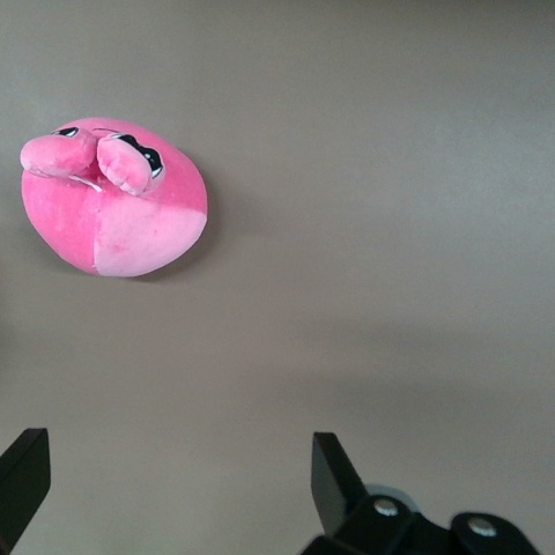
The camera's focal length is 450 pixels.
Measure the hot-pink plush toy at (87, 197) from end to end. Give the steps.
Real size ≈ 18.3 cm
Edges: (23, 197), (206, 197)
Size in the image = 206 − 23 = 183 px
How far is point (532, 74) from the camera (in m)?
0.498
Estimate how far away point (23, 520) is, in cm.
12.8
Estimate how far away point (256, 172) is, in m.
0.523
